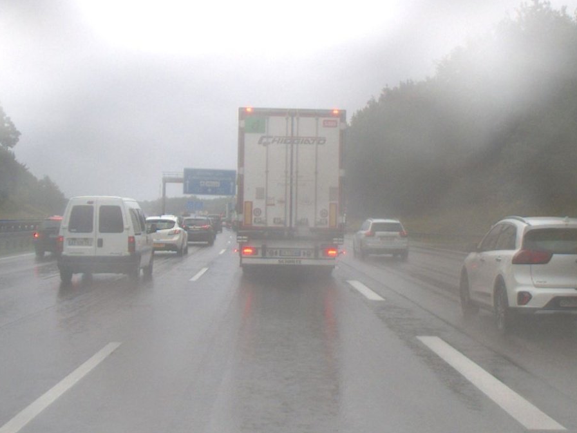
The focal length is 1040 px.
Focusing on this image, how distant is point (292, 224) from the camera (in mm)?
24927

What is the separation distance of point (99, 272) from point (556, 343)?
13.3 m

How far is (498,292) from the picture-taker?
500 inches

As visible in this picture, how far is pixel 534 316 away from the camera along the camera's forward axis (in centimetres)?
1259

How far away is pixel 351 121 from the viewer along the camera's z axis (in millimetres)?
24841

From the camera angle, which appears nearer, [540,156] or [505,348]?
[505,348]

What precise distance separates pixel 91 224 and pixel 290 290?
5.04 m

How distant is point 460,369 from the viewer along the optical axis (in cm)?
1062

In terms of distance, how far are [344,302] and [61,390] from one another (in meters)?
16.1

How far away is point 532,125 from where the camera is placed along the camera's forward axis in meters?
68.4

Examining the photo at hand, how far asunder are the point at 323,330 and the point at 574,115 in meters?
51.4

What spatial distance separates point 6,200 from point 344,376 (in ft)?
28.6

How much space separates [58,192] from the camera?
22.9 meters

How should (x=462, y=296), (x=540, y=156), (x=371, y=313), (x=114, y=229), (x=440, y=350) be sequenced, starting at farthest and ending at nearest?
(x=540, y=156) > (x=371, y=313) > (x=114, y=229) > (x=462, y=296) > (x=440, y=350)

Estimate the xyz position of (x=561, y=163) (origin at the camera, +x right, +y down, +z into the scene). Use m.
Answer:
(16.92, -3.13, 63.99)

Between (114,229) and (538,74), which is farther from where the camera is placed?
(538,74)

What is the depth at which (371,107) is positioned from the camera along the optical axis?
973 inches

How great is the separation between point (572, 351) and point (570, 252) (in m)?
1.14

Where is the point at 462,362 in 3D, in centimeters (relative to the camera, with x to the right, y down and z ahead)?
(187, 150, 1116)

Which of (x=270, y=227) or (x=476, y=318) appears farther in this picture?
(x=270, y=227)

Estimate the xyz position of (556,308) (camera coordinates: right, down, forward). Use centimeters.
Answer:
(324, 106, 1250)

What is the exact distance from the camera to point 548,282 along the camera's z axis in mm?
12577

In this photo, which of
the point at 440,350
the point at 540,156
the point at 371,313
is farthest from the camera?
the point at 540,156
